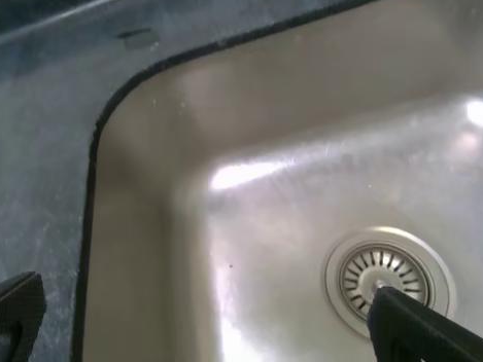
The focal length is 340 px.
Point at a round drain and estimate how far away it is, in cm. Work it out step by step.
Pixel: (380, 258)
Edges: (328, 292), (444, 263)
Apparent size = √((444 - 328)² + (292 - 263)²) = 120 px
True size ≈ 12.1 cm
Distance = focal length · true size / apparent size = 340 · 12.1 / 120 = 34.3 cm
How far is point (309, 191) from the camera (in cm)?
41.6
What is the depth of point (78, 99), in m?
0.318
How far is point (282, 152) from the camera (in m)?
0.434
